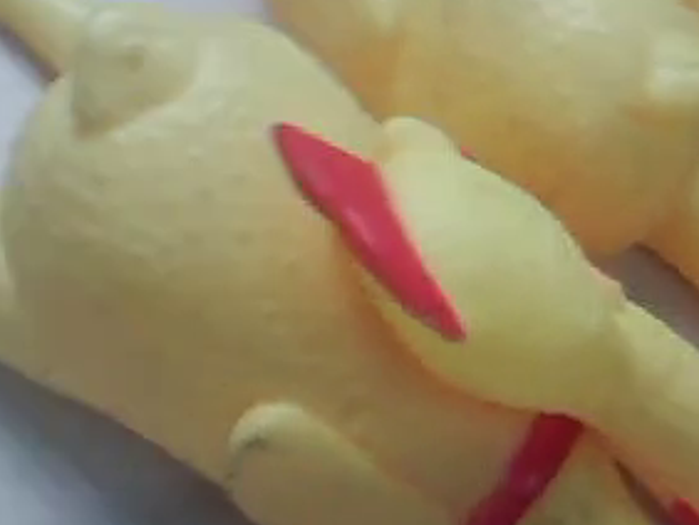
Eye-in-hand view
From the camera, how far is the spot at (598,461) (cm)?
Close to 24.7 cm.
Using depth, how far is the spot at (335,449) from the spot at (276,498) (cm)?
I get 1.6 cm.
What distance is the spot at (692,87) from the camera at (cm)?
26.4 cm or so.
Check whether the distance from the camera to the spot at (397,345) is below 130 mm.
No.
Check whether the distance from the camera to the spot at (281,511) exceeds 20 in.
No.
